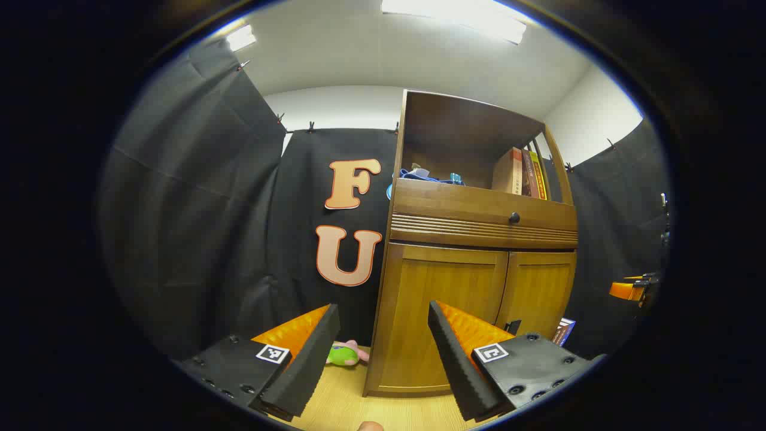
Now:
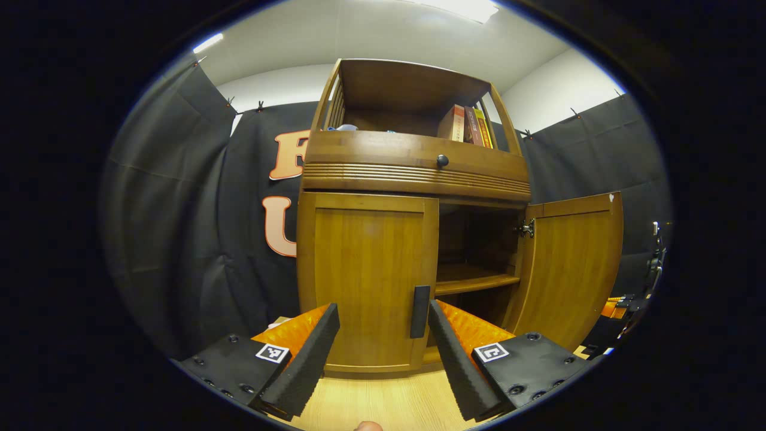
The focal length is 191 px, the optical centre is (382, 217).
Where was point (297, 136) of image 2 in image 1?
[353, 166]
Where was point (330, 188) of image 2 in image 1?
[417, 241]
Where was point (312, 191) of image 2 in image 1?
[399, 243]
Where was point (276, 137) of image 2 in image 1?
[331, 164]
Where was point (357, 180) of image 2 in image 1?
[443, 235]
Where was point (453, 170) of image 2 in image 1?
[521, 225]
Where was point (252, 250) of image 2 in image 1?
[299, 274]
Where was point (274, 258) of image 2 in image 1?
[323, 284]
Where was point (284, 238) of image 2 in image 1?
[336, 267]
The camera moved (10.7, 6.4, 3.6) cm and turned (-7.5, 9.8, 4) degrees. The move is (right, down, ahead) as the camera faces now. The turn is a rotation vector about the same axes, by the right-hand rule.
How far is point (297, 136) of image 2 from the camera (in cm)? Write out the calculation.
In image 1: (353, 166)
Lens distortion: too large to triangulate
Depth: about 84.3 cm
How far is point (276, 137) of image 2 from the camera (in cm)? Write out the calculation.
In image 1: (331, 164)
Lens distortion: too large to triangulate
Depth: about 82.6 cm
